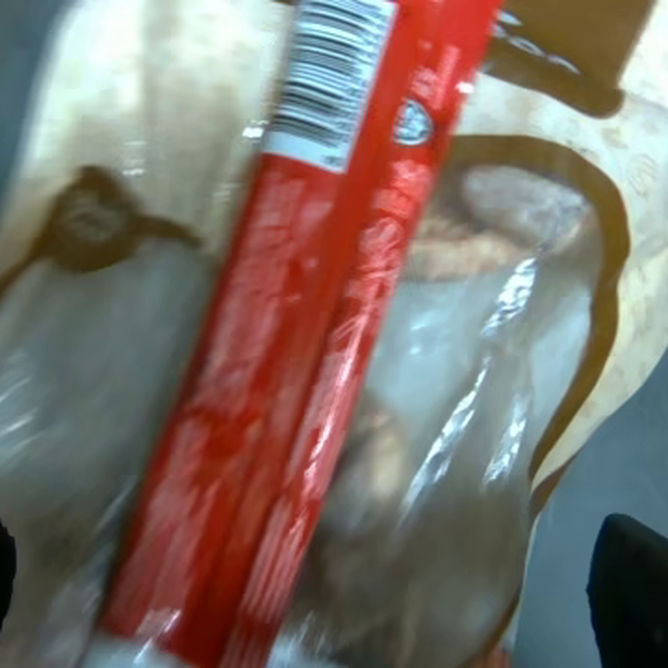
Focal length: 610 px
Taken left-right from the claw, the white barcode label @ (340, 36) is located 0.9 cm to the right.
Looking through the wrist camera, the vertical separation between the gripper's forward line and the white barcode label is 7.3 cm up.
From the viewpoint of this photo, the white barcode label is 10.2 cm away.
